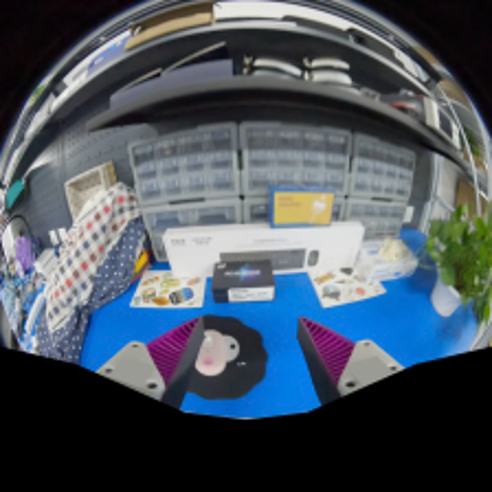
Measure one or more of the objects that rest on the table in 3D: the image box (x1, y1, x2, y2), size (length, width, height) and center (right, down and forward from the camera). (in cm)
1. black mouse pad: [189, 314, 268, 400]; [19.3, 13.7, 3.4]; [-3.3, 20.1, 32.1] cm
2. black box: [211, 259, 275, 303]; [14.2, 8.6, 5.5]; [-0.5, 9.3, 46.6] cm

